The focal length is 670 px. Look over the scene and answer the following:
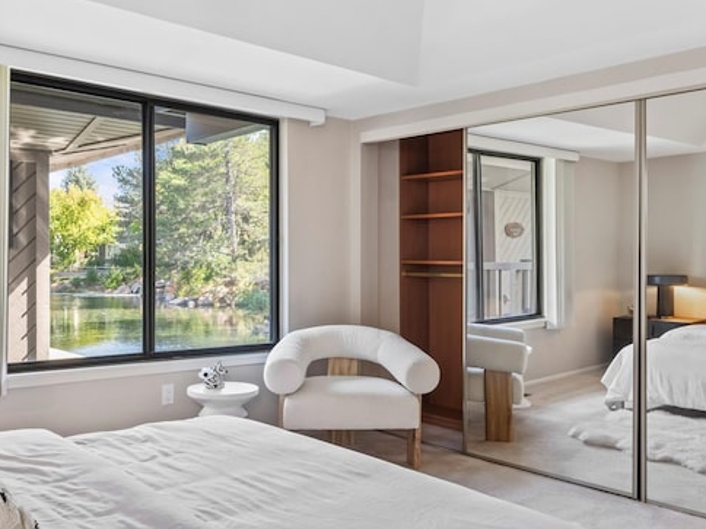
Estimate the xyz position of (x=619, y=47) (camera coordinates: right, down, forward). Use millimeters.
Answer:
(1277, -1043, 3188)

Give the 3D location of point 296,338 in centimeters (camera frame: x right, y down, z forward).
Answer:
(-35, 46, 411)

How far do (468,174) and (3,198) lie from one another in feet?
8.78

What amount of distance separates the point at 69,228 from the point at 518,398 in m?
2.78

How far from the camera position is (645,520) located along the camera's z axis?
10.2 ft

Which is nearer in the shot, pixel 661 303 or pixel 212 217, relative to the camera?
pixel 661 303

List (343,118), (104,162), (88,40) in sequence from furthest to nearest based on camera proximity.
(343,118) → (104,162) → (88,40)

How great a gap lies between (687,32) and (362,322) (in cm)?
285

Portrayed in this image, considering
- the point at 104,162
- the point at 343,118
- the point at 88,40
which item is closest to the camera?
the point at 88,40

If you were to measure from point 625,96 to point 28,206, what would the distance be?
3.16 metres

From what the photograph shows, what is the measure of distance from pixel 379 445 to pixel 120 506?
2900 millimetres

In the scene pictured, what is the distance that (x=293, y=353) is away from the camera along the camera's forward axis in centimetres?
389

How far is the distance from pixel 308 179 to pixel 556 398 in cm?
218

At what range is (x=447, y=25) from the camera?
3.49 metres

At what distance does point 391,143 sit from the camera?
508cm

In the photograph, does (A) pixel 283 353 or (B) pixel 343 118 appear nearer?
(A) pixel 283 353

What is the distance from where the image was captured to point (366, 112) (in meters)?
4.69

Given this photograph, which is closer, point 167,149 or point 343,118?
point 167,149

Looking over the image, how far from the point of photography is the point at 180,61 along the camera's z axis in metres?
3.47

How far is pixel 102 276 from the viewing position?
381cm

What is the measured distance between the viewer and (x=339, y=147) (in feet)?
16.0

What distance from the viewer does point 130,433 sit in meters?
2.43

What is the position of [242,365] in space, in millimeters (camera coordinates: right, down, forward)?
(-713, 651, 4323)
